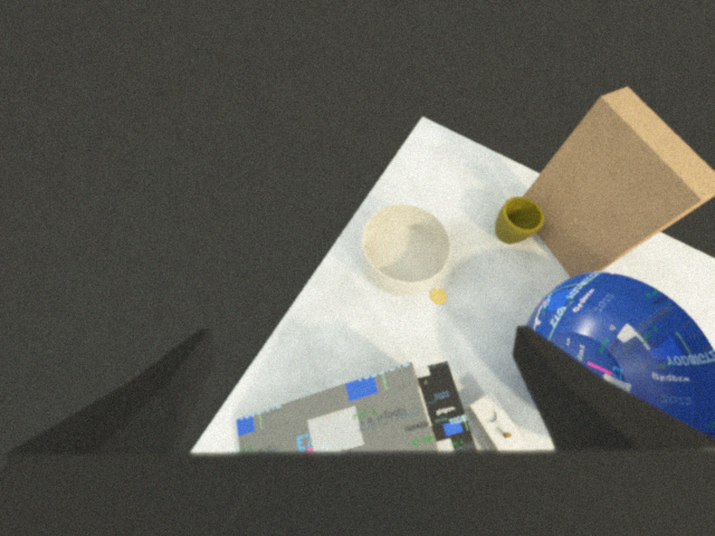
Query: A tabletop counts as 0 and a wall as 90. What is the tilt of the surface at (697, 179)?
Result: Around 0°.
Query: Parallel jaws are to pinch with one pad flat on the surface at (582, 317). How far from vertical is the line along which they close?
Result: Around 45°.
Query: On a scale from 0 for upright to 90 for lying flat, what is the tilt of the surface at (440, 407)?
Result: Around 90°.
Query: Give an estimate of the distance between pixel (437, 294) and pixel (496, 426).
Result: Around 181 millimeters.
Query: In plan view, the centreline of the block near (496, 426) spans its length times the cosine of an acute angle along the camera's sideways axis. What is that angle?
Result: Around 60°.
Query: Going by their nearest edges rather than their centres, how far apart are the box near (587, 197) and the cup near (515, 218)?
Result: Around 12 millimeters.
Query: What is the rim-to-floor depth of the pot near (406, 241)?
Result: Around 50 millimeters.
